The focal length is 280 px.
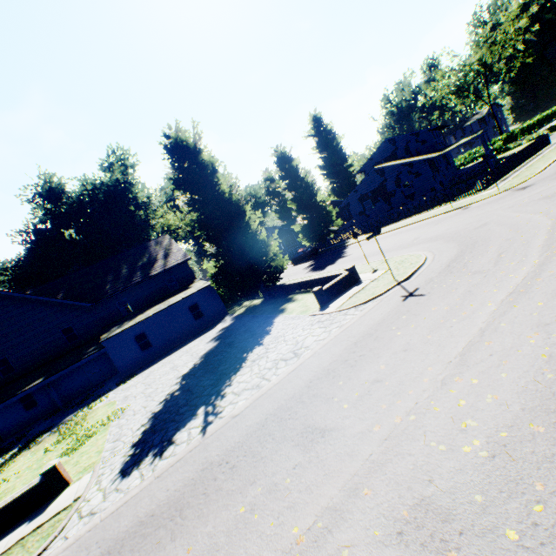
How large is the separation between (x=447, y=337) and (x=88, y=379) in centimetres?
3000

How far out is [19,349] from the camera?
2396 centimetres

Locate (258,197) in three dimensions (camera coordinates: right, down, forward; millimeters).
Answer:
(-4422, -18584, 63923)

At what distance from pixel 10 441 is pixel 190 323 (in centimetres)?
1509

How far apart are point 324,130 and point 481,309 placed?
2513 inches

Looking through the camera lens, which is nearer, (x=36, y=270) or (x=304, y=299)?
(x=304, y=299)

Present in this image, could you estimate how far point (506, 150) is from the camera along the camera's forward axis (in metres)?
44.2

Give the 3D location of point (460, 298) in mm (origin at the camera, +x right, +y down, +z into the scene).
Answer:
(5359, 611, 8182)

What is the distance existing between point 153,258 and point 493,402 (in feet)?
106

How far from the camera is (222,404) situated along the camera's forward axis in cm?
918

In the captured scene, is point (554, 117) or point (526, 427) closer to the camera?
point (526, 427)

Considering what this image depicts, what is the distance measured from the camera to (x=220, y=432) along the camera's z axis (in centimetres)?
771

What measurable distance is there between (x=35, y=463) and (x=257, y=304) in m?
16.3

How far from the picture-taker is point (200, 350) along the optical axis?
60.6 ft

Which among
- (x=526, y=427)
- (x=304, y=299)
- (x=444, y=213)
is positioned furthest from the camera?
(x=444, y=213)

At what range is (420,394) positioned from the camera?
547 centimetres

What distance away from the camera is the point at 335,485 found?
452 centimetres

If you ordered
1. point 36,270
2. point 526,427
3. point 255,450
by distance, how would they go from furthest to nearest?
point 36,270 > point 255,450 > point 526,427

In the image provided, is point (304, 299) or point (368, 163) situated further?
point (368, 163)

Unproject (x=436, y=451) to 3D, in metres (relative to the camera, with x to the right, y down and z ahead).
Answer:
(2.42, 2.64, 4.26)

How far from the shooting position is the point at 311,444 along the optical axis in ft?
18.5

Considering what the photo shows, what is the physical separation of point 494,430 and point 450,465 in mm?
883

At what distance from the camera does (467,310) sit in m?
7.45
